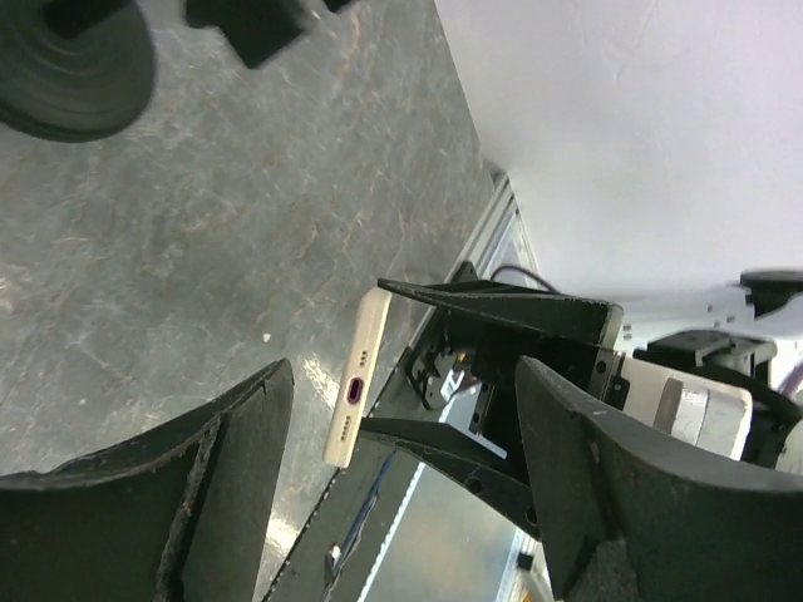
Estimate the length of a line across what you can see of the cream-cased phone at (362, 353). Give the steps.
Real span: about 7.8 cm
Opposite edges: (335, 466), (378, 289)
Apparent span = sqrt((378 - 335)^2 + (466 - 289)^2) = 182 px
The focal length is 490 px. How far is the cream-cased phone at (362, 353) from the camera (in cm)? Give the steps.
Distance from the camera = focal length * real span / apparent span = 490 * 7.8 / 182 = 21.0 cm
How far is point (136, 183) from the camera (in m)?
0.30
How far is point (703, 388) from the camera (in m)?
0.18
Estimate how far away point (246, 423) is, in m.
0.10
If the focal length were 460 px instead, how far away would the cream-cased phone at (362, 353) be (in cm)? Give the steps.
Distance from the camera = focal length * real span / apparent span = 460 * 7.8 / 182 = 19.7 cm
